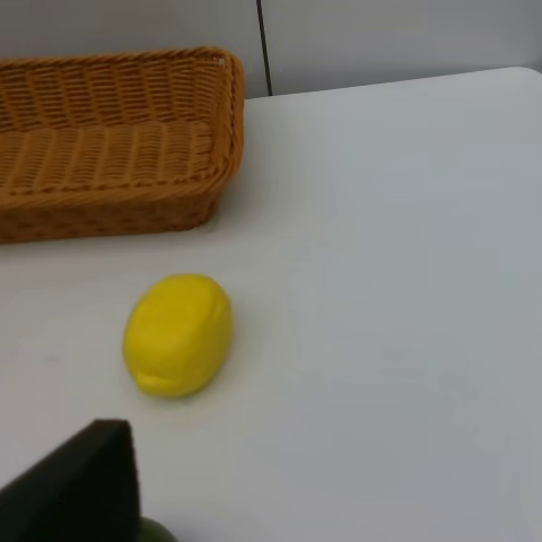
Relative to the gripper, the lemon at [177, 334] is on the left.
Projected onto the approach axis, the distance from the fingertips to the lemon at [177, 334] comes to 26.0 cm.
